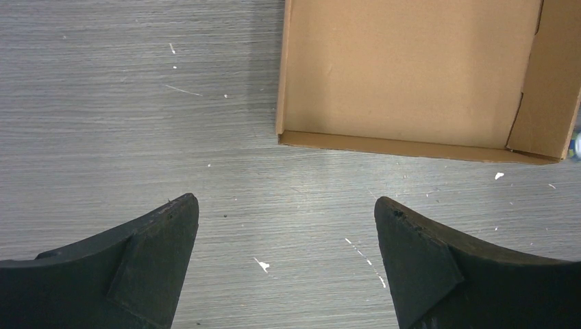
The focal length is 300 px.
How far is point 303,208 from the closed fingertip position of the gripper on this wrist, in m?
0.177

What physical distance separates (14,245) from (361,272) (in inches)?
15.06

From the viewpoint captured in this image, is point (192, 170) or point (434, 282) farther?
point (192, 170)

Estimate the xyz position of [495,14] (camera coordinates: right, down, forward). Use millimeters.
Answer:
(206, -152, 293)

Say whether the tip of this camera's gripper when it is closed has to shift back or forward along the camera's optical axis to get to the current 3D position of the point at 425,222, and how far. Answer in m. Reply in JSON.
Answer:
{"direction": "back", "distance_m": 0.047}

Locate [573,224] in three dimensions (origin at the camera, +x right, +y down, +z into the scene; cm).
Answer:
(33.1, 6.8, 34.2)

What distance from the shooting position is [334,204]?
324mm

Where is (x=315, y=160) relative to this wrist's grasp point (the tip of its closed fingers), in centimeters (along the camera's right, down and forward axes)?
(2.9, -2.5, 16.4)

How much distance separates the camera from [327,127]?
0.307 meters

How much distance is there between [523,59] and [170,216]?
14.46 inches

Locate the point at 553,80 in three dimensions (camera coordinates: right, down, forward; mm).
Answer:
(246, -80, 274)

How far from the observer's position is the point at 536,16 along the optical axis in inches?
11.62

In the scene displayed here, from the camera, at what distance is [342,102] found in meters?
0.302

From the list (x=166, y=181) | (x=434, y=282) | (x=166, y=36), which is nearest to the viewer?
(x=434, y=282)

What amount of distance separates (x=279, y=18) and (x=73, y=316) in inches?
11.23

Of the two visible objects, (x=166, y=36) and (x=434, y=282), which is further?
(x=166, y=36)

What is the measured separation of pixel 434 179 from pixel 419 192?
0.069 feet

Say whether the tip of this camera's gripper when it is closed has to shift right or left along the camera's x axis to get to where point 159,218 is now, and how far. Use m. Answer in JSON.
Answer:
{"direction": "left", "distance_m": 0.045}

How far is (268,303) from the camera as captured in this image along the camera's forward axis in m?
0.343

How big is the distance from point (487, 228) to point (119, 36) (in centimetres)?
44.1

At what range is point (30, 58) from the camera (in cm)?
28.1

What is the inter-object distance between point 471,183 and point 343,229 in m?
0.152

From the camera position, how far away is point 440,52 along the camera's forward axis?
0.298m

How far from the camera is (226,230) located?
32.4 cm

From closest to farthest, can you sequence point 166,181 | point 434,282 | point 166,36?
point 434,282, point 166,36, point 166,181

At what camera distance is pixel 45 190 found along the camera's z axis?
0.306 m

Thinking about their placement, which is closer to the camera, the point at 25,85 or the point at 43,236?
the point at 25,85
